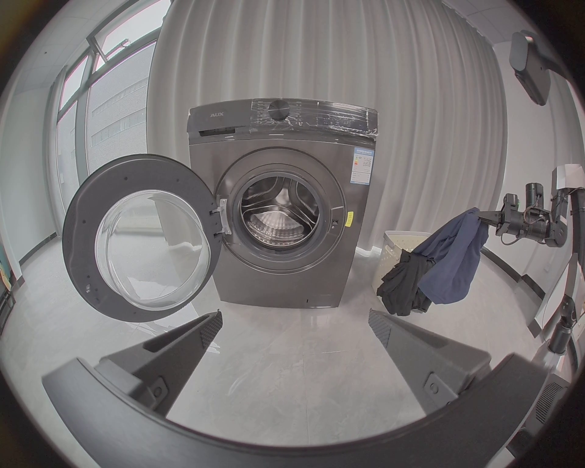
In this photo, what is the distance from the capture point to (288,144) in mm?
429

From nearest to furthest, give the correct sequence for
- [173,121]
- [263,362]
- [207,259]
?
[207,259] → [263,362] → [173,121]

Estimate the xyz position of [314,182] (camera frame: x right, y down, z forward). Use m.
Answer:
(0.075, -0.167, 0.490)

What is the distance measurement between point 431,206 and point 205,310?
5.967 feet

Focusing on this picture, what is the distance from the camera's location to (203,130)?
390 millimetres

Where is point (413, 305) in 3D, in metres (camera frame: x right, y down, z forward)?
(0.614, 0.360, 0.634)

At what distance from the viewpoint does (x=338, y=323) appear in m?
0.683

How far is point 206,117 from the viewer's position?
1.244ft

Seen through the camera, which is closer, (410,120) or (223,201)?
(223,201)

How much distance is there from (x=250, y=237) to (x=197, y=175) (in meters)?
0.316

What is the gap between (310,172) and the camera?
18.75 inches

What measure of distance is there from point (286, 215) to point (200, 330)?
0.798 metres

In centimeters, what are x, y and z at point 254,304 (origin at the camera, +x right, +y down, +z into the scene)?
(-18.4, 35.4, 74.3)

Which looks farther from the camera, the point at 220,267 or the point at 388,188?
the point at 388,188

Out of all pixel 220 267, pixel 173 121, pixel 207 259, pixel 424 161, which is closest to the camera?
pixel 207 259

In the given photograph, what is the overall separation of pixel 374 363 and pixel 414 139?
1363mm

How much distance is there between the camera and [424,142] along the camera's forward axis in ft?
2.854

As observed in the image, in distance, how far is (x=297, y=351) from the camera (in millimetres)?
561

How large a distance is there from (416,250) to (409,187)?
0.720m

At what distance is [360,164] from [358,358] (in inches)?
29.20

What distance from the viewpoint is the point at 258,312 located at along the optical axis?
73.0 centimetres

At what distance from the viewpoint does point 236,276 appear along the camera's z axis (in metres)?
0.659

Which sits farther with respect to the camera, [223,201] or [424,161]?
[424,161]
